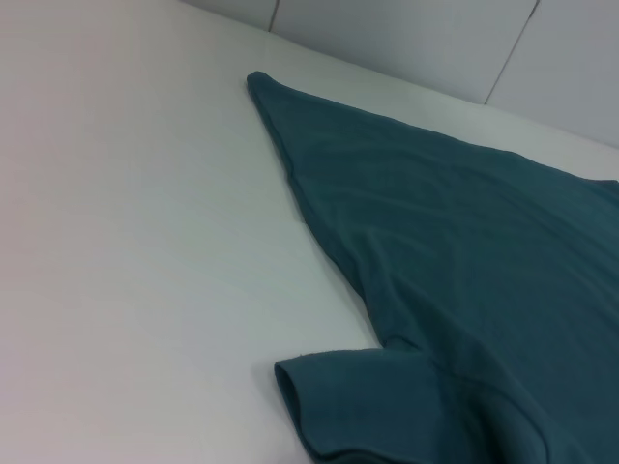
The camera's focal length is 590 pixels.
<question>Seen from the camera, which is farther off, pixel [55, 164] or pixel [438, 256]?</question>
<answer>pixel [438, 256]</answer>
<question>Pixel [47, 147] from pixel [438, 256], distance? Round it.</question>
<answer>27 centimeters</answer>
<question>How much farther off is pixel [47, 147] than pixel [81, 375]? Round it.</question>
<answer>14 centimeters</answer>
<question>Please tell me the depth of pixel [331, 342] as seen from the camera. Round it.</question>
<answer>30 centimeters</answer>
<question>Does pixel [589, 308] sit beyond the 90 centimeters mark from the camera? Write 1 for yes and 0 for no.</question>
<answer>0</answer>
